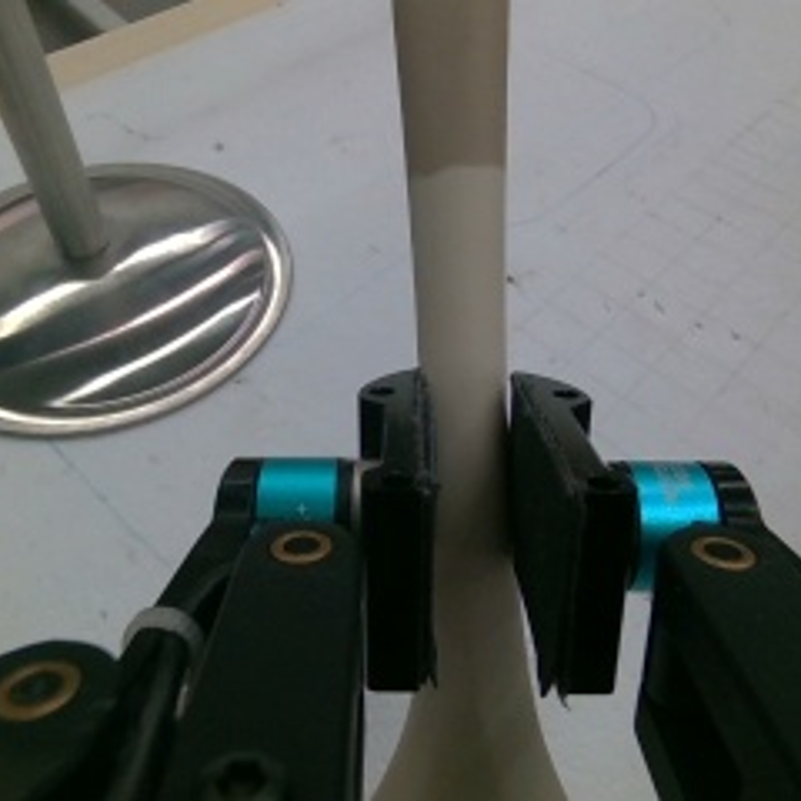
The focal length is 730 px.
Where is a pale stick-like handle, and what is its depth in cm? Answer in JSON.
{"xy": [41, 141], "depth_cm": 22.7}
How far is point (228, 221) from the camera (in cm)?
29.7
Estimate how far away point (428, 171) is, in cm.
9.6
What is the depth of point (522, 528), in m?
0.097
